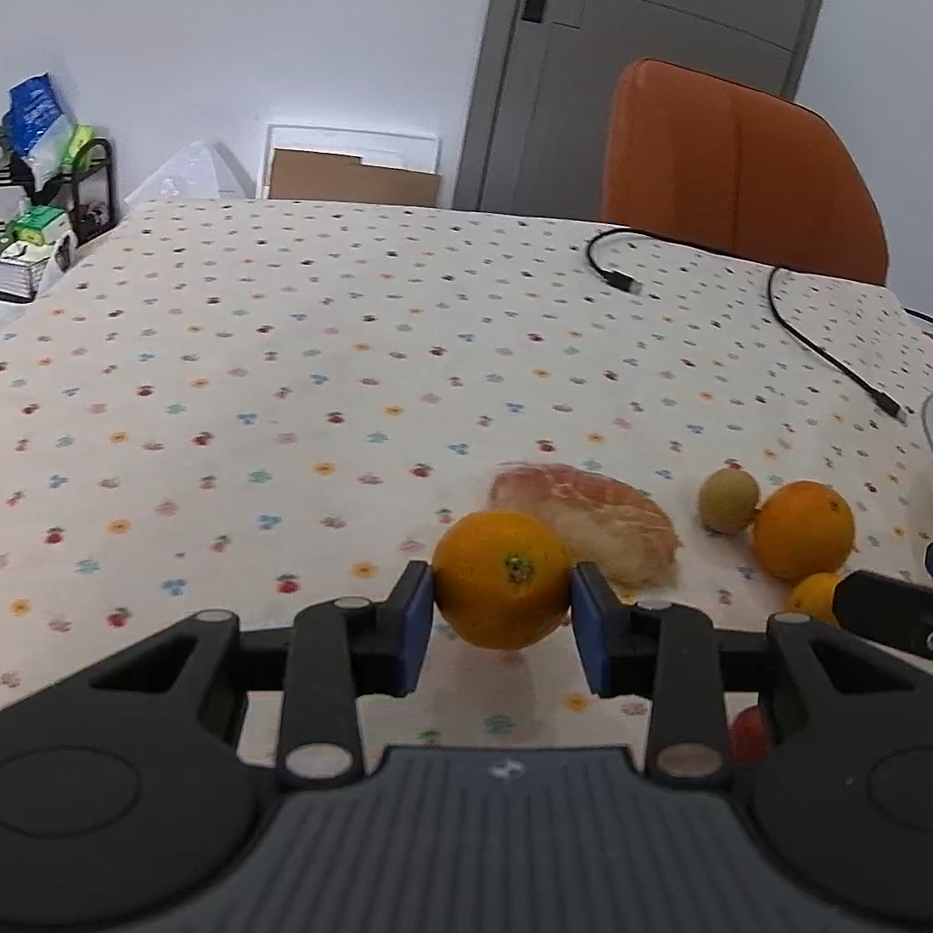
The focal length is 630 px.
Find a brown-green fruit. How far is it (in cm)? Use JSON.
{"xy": [731, 494], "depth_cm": 23.7}
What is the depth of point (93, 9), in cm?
115.5
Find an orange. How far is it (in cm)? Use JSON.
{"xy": [500, 566], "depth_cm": 14.3}
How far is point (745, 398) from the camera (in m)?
0.335
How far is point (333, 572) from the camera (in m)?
0.198
